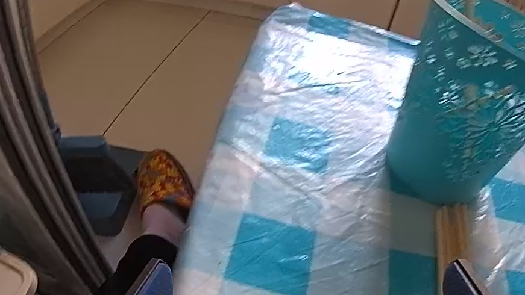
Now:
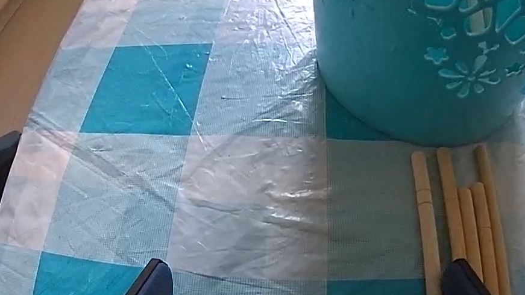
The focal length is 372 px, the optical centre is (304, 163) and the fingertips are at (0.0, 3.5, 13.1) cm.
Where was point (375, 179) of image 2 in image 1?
[413, 213]
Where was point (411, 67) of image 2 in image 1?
[435, 166]
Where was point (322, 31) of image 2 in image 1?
[394, 141]
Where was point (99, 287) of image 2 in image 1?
[281, 234]
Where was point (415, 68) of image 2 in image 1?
[436, 167]
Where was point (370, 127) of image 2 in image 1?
[410, 189]
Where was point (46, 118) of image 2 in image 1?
[235, 144]
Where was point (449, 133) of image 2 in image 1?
[445, 198]
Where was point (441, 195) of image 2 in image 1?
[444, 227]
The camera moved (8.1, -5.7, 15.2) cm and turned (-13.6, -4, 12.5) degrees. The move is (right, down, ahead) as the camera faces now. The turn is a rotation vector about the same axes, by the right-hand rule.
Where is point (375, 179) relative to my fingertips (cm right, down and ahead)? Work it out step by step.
Same point in image 1: (413, 213)
Lens distortion: small
With the camera's turn undone = (413, 213) rotated by (13.6, 4, -12.5) degrees = (441, 97)
Parallax in y = 97 - 179 = -82 px
Pixels from centre = 97 - 163 = -66 px
Depth = (focal length * move down - pixels from centre * move ahead) / parallax = (372 * (-5.7) - (-66) * 15.2) / (-82) = (-2120.4 - (-1003.2)) / (-82) = -1117.2 / (-82) = 13.6 cm
Right of the camera = (x - centre x) * depth / focal length = (375 - 304) * 13.6 / 372 = 2.6 cm
Down from the camera = (y - centre y) * depth / focal length = (179 - 163) * 13.6 / 372 = 0.6 cm
Offset = (right, down, depth) - fingertips = (2.6, 0.6, 13.6) - (0.0, 3.5, 13.1) = (2.6, -2.9, 0.5) cm
Is that point where the fingertips would close? no
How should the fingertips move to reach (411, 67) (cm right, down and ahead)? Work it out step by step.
Same point in image 1: (435, 166)
Lens distortion: too large to triangulate
Depth by eye ~ 11.3 cm
Right of the camera ~ 3.5 cm
Down from the camera ~ -3.1 cm
Offset = (right, down, depth) - fingertips = (3.5, -3.1, 11.3) - (0.0, 3.5, 13.1) = (3.5, -6.6, -1.8) cm
Is that point where the fingertips would close? no
